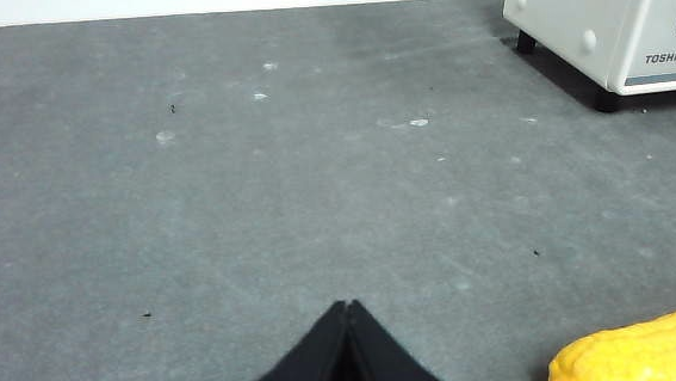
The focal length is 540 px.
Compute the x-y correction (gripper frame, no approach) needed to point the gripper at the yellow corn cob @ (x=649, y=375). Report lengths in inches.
Right 4.3 in / down 2.2 in
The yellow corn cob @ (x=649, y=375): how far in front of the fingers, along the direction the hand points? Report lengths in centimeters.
About 6.1 cm
